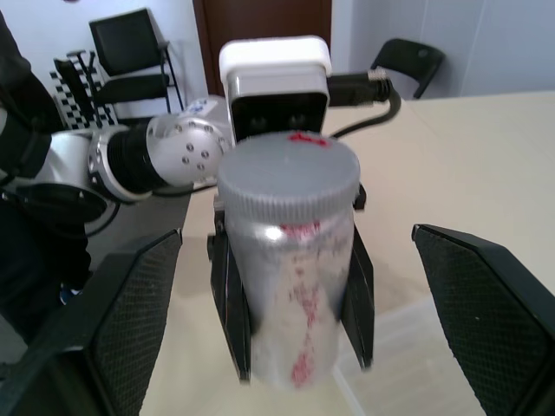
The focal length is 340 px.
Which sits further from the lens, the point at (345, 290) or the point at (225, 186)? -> point at (345, 290)
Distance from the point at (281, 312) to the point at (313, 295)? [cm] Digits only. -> 1.2
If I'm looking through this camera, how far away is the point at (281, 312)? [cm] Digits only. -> 11.3
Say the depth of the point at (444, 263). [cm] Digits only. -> 8.7
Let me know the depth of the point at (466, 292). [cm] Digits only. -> 7.7
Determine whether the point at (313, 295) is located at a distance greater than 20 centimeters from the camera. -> no
